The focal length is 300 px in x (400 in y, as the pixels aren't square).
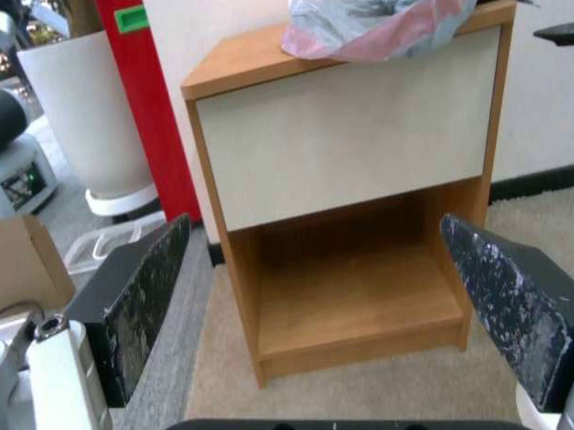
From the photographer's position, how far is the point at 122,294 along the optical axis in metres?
0.078

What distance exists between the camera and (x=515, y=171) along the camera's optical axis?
2.575ft

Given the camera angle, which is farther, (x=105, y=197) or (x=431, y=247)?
(x=105, y=197)

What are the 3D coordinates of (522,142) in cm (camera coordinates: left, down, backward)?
(-58.8, -13.6, -75.2)

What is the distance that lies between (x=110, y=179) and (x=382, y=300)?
902mm

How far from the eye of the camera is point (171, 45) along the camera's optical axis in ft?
2.109

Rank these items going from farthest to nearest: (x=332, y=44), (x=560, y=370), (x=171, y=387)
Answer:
(x=171, y=387), (x=332, y=44), (x=560, y=370)

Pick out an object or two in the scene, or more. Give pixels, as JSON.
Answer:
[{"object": "bag", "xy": [373, 23]}]

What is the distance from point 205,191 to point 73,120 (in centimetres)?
48.6

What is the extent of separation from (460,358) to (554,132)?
530mm

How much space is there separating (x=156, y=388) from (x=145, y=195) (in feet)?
1.954

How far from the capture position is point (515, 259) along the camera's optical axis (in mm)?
83

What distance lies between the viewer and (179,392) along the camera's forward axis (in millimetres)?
601

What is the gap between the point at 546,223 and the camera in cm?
73.8

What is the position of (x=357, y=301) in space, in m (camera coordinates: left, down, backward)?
(-0.136, 0.125, -0.587)

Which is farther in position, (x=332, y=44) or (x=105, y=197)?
(x=105, y=197)

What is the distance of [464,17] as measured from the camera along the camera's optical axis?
0.885 feet

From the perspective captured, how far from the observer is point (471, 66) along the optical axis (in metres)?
0.345
